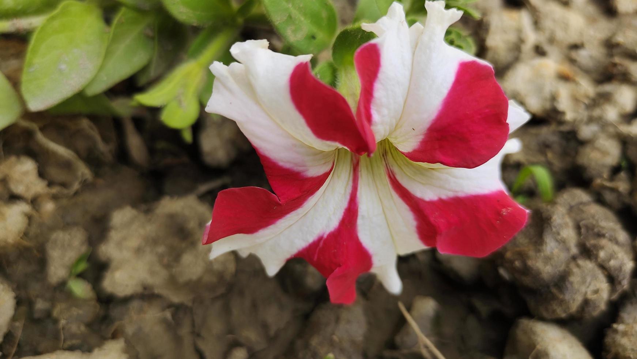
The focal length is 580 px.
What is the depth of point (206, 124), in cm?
17.3
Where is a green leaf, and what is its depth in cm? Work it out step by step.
Location: (124, 50)
Edge pixels: (95, 94), (145, 13)
Size in pixels = sqrt((145 - 95)^2 + (94 - 13)^2) = 95 px
Real size: about 2.5 cm
Depth = focal length * real size / size in pixels = 580 * 2.5 / 95 = 15.3 cm
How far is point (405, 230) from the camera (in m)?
0.131
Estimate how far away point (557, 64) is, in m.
0.192
